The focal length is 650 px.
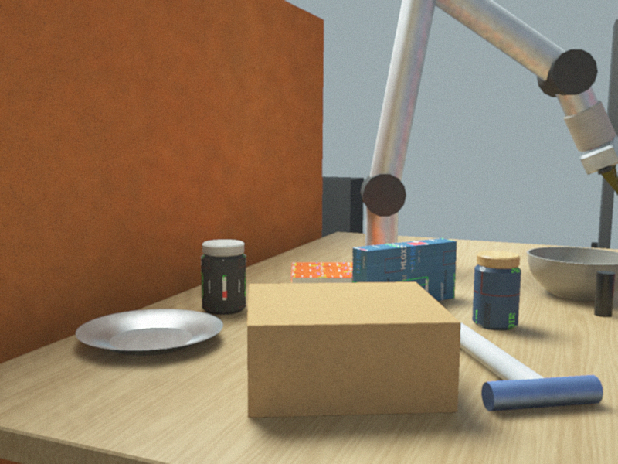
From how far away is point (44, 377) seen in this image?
2.233 feet

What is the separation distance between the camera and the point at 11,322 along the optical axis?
2.605 ft

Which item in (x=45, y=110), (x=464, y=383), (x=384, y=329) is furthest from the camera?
(x=45, y=110)

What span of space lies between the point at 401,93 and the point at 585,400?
0.717m

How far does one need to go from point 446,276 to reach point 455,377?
43.5 cm

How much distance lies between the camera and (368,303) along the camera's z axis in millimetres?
654

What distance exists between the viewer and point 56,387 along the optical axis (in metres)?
0.654

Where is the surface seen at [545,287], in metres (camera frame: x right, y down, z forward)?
(0.377, 0.088, 1.041)

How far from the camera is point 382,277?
0.947 metres

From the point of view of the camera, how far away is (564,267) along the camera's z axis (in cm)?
98.9

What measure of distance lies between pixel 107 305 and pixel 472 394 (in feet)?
1.836

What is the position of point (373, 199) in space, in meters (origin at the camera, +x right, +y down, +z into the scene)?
(0.119, -0.059, 1.209)

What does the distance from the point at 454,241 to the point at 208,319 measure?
0.410 meters

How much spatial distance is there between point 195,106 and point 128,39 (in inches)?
8.13

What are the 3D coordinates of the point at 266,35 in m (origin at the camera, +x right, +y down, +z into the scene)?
(-0.092, -0.422, 1.400)

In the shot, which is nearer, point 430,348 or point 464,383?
point 430,348

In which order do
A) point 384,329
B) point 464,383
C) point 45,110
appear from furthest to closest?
point 45,110 > point 464,383 > point 384,329

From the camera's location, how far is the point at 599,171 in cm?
118.5

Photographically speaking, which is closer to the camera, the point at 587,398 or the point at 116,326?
the point at 587,398

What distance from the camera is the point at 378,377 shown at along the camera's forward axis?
59.0 cm

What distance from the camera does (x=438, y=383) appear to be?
0.596 m

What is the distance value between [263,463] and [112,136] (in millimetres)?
601
